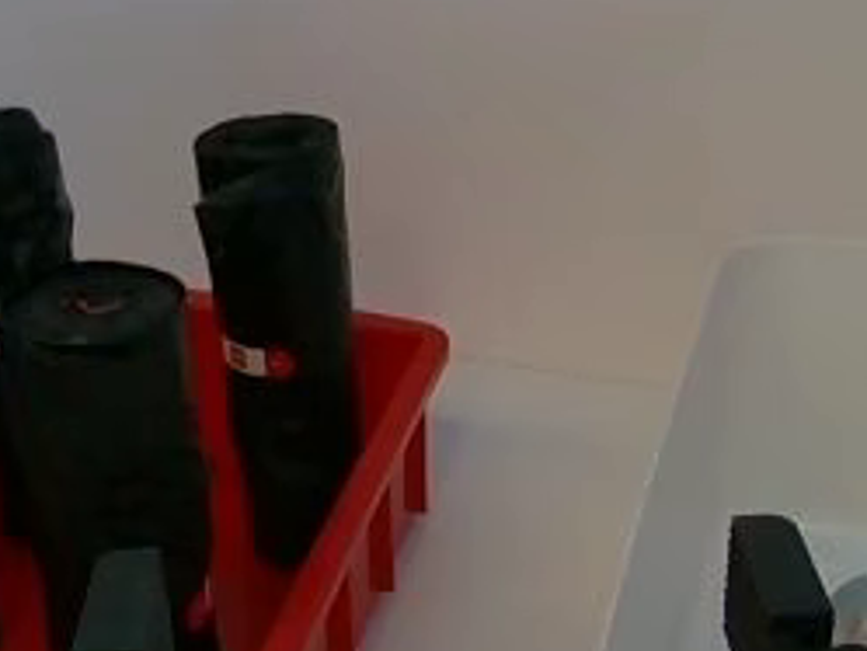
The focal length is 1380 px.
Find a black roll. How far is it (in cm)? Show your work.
Position in the image: (269, 172)
Edge pixels: (222, 344), (351, 336)
Size in the image = sqrt((351 - 222)^2 + (344 - 336)^2) = 129 px
Physical size: about 4.3 cm
Distance = focal length * physical size / size in the image = 1380 * 4.3 / 129 = 46.0 cm
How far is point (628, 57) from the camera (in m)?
0.553
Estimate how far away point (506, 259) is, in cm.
60.5
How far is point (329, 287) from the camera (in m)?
0.449
